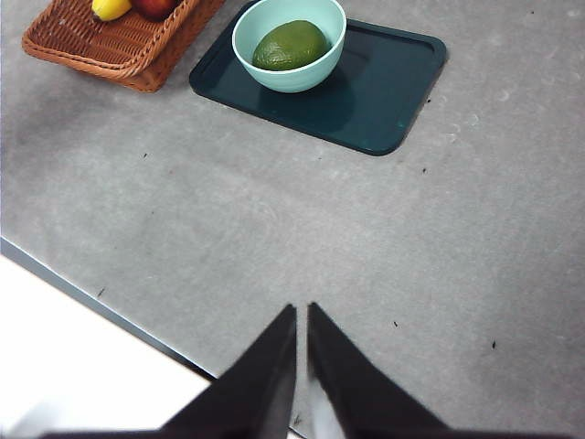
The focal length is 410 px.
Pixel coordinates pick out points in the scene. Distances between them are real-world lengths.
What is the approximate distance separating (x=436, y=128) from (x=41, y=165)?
442 mm

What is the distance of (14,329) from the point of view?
0.39 m

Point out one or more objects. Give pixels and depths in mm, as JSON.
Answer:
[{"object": "teal bowl", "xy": [288, 43], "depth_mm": 422}, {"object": "dark tray", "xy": [384, 91], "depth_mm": 445}]

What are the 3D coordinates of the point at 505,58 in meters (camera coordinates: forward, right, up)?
(0.445, 0.220, 0.172)

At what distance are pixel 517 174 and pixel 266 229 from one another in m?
0.24

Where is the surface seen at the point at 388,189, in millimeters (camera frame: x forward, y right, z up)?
(396, 85, 27)

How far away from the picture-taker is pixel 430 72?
0.44 m

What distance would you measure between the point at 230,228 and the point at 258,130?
0.395ft

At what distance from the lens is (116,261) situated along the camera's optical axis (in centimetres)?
40.5

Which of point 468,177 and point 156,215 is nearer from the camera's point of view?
point 468,177

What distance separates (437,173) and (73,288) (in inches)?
14.43

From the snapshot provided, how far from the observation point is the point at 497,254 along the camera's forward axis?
352 millimetres

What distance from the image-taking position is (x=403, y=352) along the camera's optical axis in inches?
12.91

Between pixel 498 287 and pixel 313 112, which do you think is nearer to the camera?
pixel 498 287

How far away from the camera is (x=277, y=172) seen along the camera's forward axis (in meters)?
0.42

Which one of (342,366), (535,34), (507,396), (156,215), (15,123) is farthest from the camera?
(15,123)

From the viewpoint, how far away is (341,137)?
1.384 feet

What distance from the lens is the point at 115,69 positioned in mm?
449
